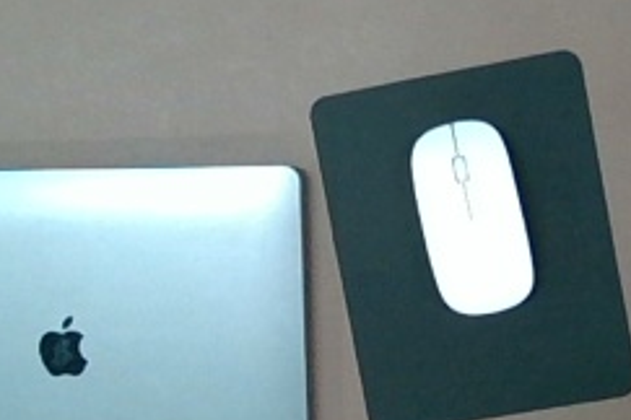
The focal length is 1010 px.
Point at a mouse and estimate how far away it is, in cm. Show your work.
Position in the image: (466, 193)
Edges: (449, 122), (493, 312)
Apparent size = sqrt((493 - 449)^2 + (312 - 122)^2) = 195 px
Physical size: about 11.4 cm
Depth = focal length * physical size / apparent size = 1010 * 11.4 / 195 = 59.0 cm
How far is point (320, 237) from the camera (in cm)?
61.2
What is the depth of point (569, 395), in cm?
60.6
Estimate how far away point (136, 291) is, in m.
0.61
